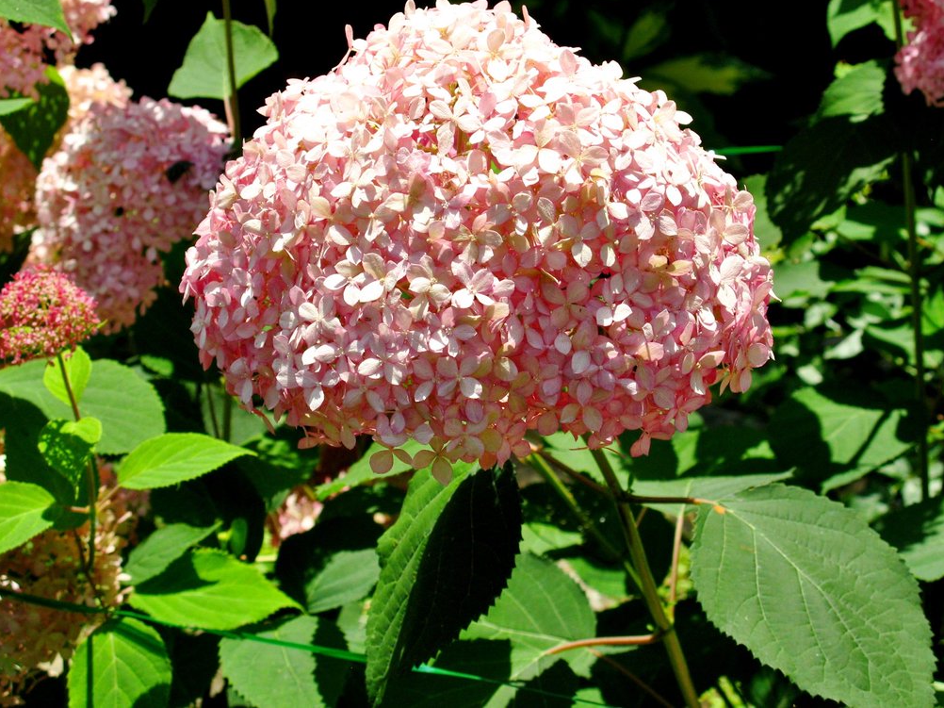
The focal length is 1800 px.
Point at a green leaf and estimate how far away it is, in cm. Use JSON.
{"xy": [100, 401], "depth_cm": 73.5}
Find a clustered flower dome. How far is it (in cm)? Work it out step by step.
Position in the image: (476, 249)
Opposite edges: (200, 231), (770, 271)
Apparent span = √((770 − 200)² + (271 − 231)²) = 571 px
Real span ≈ 17.4 cm
Distance = focal length × real span ÷ apparent span = 1800 × 17.4 ÷ 571 = 54.9 cm
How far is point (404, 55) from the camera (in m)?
0.578
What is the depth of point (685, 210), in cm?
55.8
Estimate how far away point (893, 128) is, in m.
0.831
